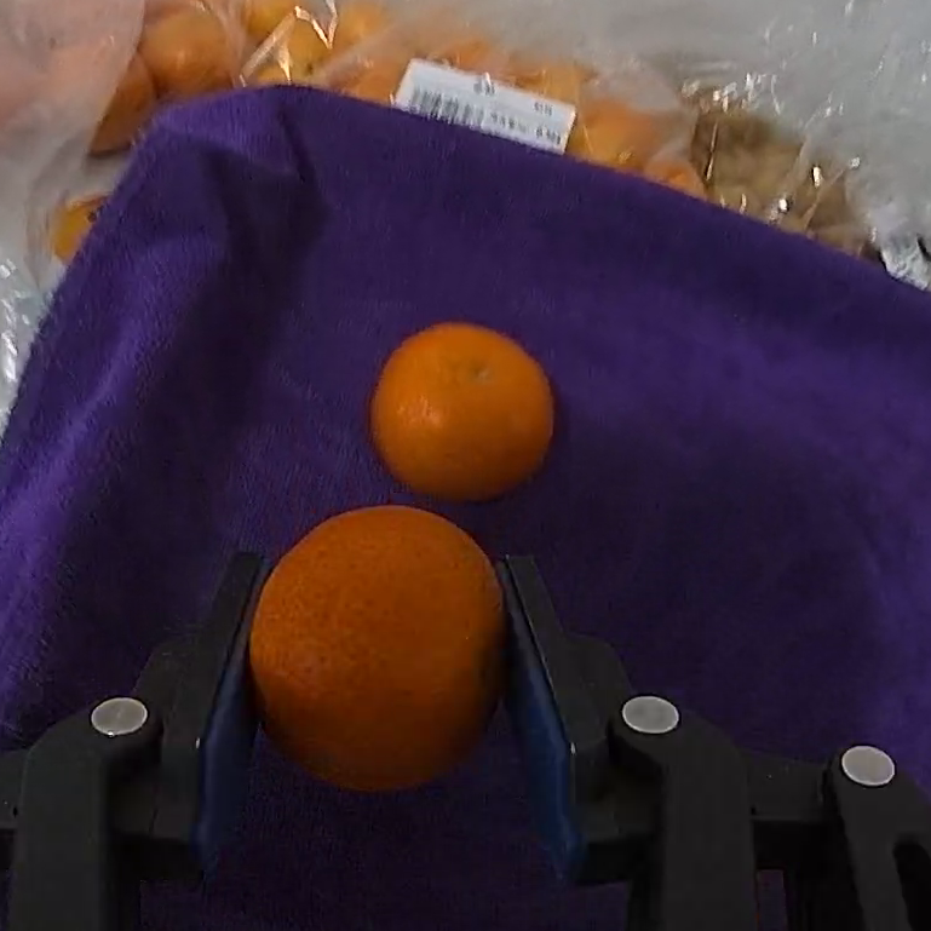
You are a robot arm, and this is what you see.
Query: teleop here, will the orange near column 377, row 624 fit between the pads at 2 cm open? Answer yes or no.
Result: no
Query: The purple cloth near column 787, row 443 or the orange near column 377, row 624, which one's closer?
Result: The orange, I think.
